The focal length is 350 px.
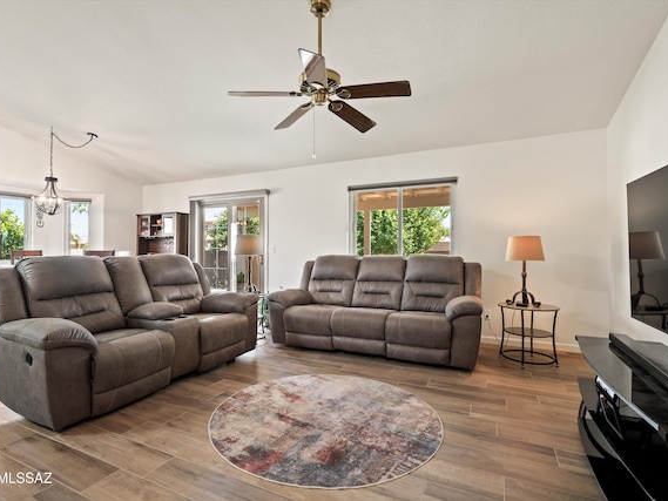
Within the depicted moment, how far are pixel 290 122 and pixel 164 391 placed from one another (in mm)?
2424

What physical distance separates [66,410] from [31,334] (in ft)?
1.65

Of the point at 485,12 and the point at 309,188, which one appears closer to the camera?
the point at 485,12

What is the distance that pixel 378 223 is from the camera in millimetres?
5058

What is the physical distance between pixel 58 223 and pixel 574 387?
25.5ft

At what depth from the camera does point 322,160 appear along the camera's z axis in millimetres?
5188

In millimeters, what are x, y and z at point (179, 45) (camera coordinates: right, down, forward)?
(-1398, -1850, 3087)

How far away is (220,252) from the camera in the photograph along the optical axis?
6.38 m

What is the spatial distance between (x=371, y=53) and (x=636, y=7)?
1.77 metres

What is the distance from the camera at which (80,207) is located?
6338 millimetres

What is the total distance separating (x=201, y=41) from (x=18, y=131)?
4.29 m

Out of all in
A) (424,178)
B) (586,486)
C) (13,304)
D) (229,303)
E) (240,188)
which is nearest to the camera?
(586,486)

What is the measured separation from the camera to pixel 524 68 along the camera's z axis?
300 cm

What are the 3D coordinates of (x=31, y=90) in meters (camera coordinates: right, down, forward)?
(-3.63, -1.91, 4.05)

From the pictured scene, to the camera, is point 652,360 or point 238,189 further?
point 238,189

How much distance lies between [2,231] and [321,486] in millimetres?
6690

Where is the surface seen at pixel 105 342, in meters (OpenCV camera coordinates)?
(-1.61, 0.64, 2.39)

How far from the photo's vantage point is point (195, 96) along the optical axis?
3852mm

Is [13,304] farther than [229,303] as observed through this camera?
No

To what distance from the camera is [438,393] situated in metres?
2.76

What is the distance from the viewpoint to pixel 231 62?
323 centimetres

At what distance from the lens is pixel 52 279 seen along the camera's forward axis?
2.59 metres

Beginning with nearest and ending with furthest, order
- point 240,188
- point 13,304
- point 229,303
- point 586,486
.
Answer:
point 586,486, point 13,304, point 229,303, point 240,188
